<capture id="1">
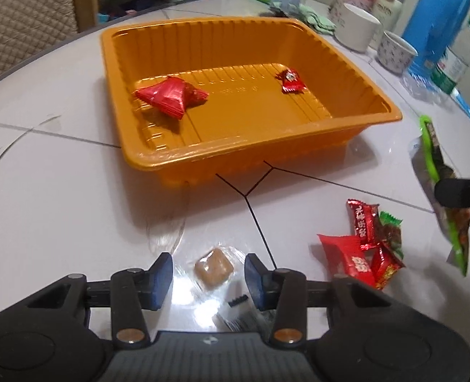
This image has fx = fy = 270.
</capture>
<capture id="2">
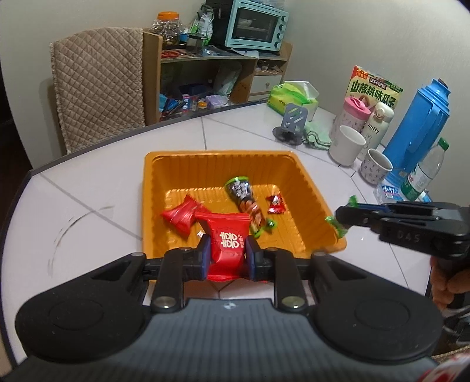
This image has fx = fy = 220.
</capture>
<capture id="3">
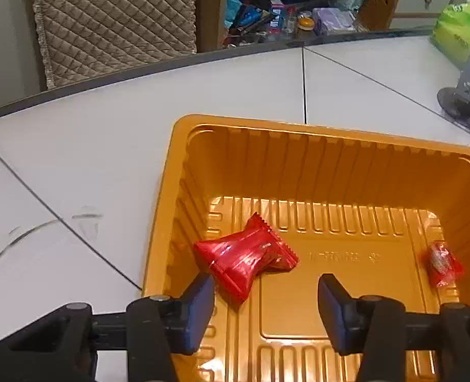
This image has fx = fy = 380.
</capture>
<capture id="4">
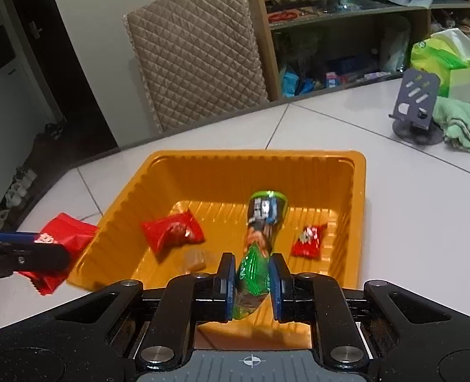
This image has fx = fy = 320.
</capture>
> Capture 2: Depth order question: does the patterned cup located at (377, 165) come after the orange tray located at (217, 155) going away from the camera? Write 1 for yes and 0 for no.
1
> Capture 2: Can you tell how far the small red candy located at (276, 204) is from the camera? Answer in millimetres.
About 382 millimetres.
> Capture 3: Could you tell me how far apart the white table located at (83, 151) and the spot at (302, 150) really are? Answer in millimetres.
The distance is about 211 millimetres.
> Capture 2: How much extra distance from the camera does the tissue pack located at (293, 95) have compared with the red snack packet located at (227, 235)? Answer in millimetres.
468 millimetres farther.
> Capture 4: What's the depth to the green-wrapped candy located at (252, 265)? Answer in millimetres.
Estimated at 134 millimetres.
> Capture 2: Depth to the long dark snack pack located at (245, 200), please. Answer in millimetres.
It's 362 millimetres away.
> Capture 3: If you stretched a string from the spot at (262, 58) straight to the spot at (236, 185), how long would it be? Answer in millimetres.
Best guess: 226 millimetres.
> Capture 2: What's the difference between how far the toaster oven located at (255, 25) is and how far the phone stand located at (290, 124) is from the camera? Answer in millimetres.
It's 500 millimetres farther away.
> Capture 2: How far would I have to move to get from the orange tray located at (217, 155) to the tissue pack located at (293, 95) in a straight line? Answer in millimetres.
404 millimetres or so.
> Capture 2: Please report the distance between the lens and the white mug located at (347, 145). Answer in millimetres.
The depth is 497 millimetres.
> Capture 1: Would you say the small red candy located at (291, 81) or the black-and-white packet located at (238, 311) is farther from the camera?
I think the small red candy.
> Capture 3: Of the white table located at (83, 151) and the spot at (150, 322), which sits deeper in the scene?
The white table located at (83, 151) is further away.
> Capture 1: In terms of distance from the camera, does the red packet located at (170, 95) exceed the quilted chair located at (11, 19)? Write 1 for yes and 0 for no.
0
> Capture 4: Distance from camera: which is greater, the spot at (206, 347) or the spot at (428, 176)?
The spot at (428, 176) is the farther one.
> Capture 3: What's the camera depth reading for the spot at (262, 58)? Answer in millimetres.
Looks like 473 millimetres.
